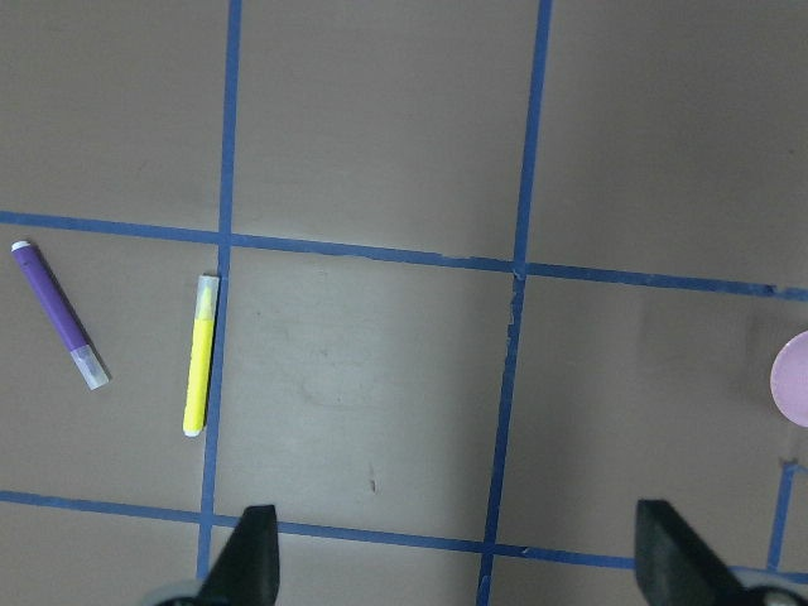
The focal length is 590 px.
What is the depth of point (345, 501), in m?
0.49
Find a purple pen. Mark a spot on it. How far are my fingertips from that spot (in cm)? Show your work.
Where the fingertips would meet: pixel (452, 515), depth ≈ 16.0 cm
Purple pen: pixel (27, 255), depth ≈ 46.6 cm
Forward = object depth - fingertip depth = 46.6 - 16.0 = 30.6 cm
Right of the fingertips ≈ -31.6 cm
Down from the fingertips ≈ -9.7 cm
Distance = sqrt(forward^2 + right^2 + down^2) = sqrt(30.6^2 + (-31.6)^2 + (-9.7)^2) = 45.0 cm
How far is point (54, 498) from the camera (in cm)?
49.8
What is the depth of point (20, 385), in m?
0.49
